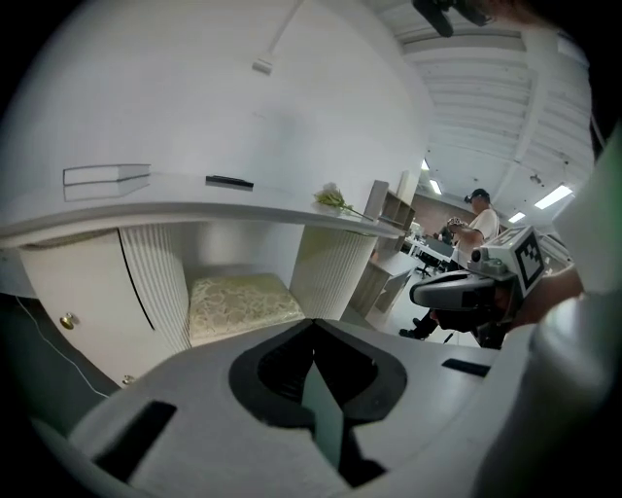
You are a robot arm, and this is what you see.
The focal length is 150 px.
How far is the surface at <190, 172> from where the picture was taken?
Roughly 48.6 cm.

i need the depth for the cream patterned stool
Its depth is about 43.4 cm.

The surface at <253, 148> is how far from the camera?
That's 58.7 cm.

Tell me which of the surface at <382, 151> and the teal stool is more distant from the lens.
I don't see the teal stool anywhere in the frame.

